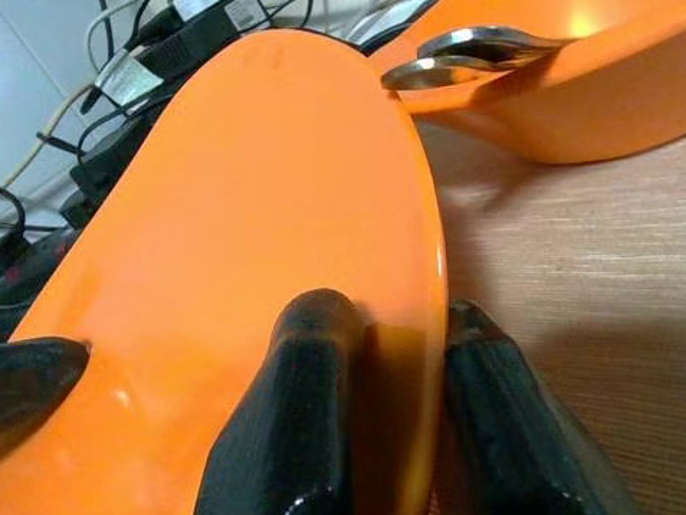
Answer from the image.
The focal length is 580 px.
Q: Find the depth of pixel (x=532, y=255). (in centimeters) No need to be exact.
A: 17 cm
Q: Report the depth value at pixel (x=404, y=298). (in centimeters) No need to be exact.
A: 9 cm
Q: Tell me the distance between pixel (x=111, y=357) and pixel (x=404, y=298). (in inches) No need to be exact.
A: 6 in
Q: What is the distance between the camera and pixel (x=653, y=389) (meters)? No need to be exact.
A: 0.12 m
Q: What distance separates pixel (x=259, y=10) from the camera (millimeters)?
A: 522 mm
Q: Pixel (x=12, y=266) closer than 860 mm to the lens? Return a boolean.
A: True
